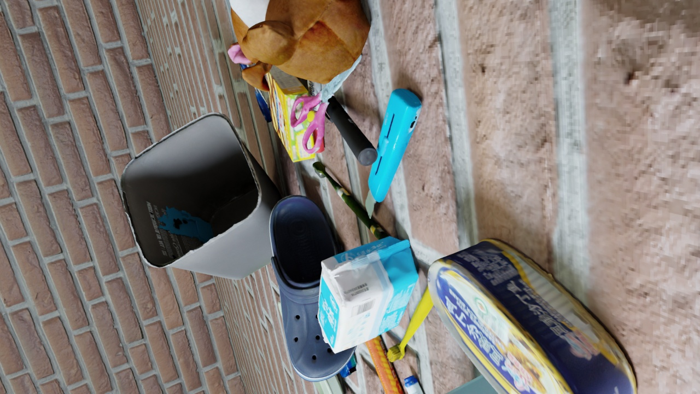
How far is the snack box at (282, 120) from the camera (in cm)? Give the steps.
Edge pixels: (277, 67), (293, 162)
Actual size parallel to the image plane: about 12.5 cm
Size in the image = sqrt((293 - 277)^2 + (162 - 67)^2) = 96 px
Focal length: about 500 px
Depth = focal length * actual size / size in the image = 500 * 12.5 / 96 = 65.1 cm
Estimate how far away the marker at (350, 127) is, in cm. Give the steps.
Edge pixels: (328, 100), (373, 162)
Actual size parallel to the image plane: about 7.9 cm
Size in the image = sqrt((373 - 328)^2 + (162 - 100)^2) = 77 px
Depth = focal length * actual size / size in the image = 500 * 7.9 / 77 = 51.3 cm
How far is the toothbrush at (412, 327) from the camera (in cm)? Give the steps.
Edge pixels: (430, 295), (389, 362)
Actual size parallel to the image plane: about 8.3 cm
Size in the image = sqrt((430 - 389)^2 + (362 - 295)^2) = 79 px
Depth = focal length * actual size / size in the image = 500 * 8.3 / 79 = 52.5 cm
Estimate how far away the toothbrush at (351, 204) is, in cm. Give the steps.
Edge pixels: (314, 162), (384, 238)
Actual size parallel to the image plane: about 12.5 cm
Size in the image = sqrt((384 - 314)^2 + (238 - 162)^2) = 103 px
Depth = focal length * actual size / size in the image = 500 * 12.5 / 103 = 60.7 cm
